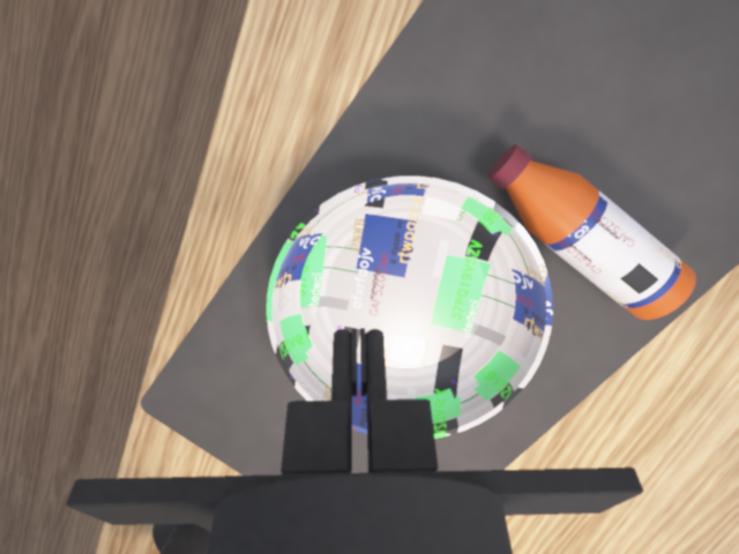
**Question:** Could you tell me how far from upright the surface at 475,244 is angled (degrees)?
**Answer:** 59

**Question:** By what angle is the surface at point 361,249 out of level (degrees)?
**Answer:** 0

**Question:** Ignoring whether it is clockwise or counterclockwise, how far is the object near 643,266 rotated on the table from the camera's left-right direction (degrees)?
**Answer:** 37

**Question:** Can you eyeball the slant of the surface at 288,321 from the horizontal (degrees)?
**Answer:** 66

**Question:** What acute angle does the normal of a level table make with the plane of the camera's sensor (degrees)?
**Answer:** 72

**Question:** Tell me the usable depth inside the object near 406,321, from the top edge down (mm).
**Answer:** 51

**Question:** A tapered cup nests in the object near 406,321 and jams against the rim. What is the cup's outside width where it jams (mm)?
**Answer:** 203

